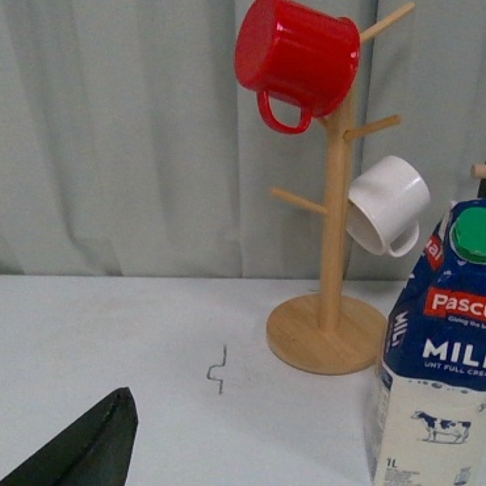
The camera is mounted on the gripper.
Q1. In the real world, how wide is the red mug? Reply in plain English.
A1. It's about 8.9 centimeters across.

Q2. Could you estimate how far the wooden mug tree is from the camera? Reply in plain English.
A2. Around 52.9 centimeters.

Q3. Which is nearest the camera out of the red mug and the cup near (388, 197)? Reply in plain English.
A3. The nearer one is the red mug.

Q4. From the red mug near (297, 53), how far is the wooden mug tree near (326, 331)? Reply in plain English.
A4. Roughly 27.1 centimeters.

